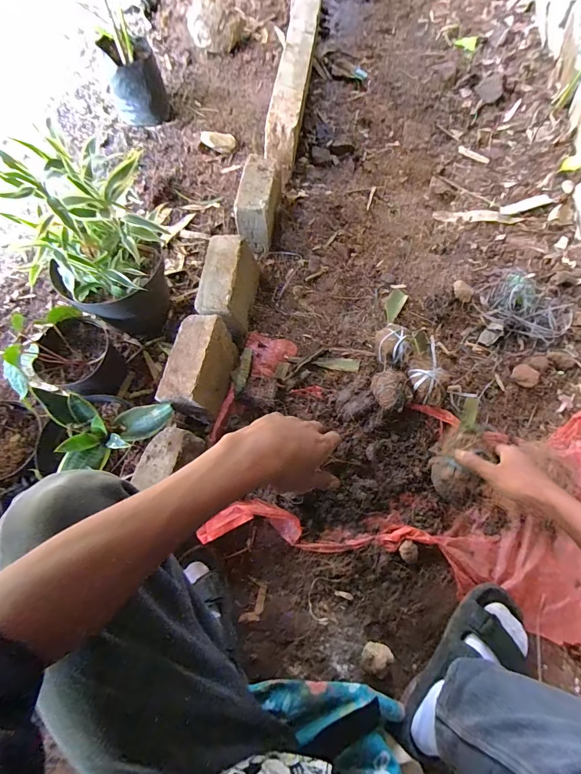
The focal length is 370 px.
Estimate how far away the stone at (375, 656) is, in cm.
60.1
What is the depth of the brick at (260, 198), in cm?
89.7
